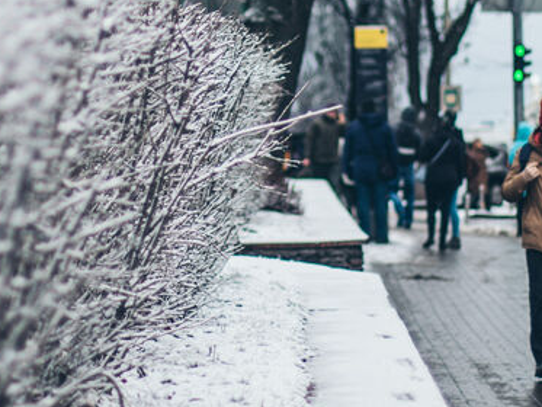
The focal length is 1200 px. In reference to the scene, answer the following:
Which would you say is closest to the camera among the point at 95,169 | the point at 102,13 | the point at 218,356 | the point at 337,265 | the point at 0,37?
the point at 0,37

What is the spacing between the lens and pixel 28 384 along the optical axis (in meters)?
2.81

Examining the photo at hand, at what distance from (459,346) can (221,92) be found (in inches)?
126

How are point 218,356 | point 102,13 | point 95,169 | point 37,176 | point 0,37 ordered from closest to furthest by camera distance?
point 0,37 → point 37,176 → point 102,13 → point 95,169 → point 218,356

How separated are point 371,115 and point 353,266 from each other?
202 inches

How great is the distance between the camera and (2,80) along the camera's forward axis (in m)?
2.10

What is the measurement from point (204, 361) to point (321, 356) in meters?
0.74

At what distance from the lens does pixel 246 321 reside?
6.09m

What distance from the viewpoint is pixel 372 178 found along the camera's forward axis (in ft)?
51.5

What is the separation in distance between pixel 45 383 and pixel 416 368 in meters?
2.02

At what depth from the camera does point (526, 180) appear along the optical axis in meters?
7.41

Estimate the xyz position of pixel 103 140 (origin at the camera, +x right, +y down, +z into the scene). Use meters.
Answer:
(-0.57, -0.22, 4.08)

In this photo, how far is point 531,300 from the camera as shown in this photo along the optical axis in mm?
7645

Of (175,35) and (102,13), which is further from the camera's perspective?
(175,35)

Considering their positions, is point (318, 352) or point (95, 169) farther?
point (318, 352)

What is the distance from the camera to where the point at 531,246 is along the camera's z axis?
756cm

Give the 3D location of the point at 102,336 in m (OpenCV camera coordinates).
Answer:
(-0.58, 0.46, 4.14)

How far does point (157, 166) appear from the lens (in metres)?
4.03

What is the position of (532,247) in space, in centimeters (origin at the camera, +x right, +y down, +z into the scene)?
(163, 28, 755)

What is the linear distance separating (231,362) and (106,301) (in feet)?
5.27

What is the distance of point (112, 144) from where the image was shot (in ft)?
14.4

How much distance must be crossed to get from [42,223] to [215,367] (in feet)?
6.99

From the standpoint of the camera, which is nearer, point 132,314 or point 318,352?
point 132,314
